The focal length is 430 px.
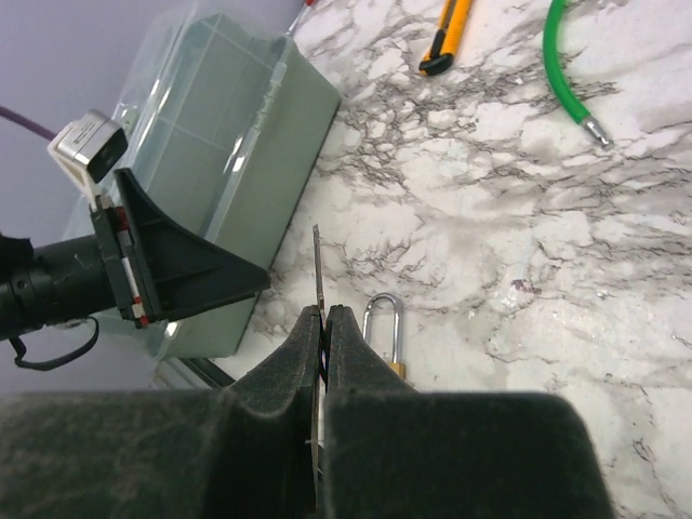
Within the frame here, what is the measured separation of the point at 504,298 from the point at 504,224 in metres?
0.066

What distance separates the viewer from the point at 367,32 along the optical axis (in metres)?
0.588

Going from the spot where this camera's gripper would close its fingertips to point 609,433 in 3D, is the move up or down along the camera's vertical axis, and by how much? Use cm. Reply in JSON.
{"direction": "down", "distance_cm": 9.2}

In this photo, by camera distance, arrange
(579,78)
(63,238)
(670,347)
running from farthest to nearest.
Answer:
(63,238)
(579,78)
(670,347)

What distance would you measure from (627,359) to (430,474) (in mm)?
310

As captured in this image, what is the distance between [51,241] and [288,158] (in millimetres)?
373

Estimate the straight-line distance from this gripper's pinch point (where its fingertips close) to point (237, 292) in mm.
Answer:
168

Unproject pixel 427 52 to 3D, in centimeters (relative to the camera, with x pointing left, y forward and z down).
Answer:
(-8.8, 47.5, -23.7)

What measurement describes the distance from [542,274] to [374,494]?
33.8 cm

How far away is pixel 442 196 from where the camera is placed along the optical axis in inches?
16.56

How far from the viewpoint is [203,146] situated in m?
0.474

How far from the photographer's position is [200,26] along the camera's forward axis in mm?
447

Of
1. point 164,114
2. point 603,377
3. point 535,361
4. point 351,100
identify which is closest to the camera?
point 603,377

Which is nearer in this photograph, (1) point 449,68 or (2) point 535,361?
(2) point 535,361

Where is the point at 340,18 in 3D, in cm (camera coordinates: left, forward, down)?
(1.4, 65.0, -37.7)

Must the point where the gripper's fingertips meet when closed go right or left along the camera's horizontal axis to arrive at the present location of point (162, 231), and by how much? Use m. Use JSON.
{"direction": "left", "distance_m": 0.119}

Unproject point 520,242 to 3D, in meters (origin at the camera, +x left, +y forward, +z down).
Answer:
(-0.143, 0.352, -0.016)

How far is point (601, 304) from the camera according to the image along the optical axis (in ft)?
0.976

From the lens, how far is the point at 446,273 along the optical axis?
0.393 meters

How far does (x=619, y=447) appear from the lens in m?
0.268

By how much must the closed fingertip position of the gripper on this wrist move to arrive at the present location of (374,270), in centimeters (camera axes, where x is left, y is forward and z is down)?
(-3.3, 30.7, -1.1)

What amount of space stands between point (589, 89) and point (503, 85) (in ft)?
0.272

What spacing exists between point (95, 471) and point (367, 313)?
412 mm

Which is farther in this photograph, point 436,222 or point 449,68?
point 449,68

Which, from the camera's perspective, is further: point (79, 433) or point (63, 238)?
point (63, 238)

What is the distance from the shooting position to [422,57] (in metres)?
0.497

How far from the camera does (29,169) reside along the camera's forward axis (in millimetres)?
575
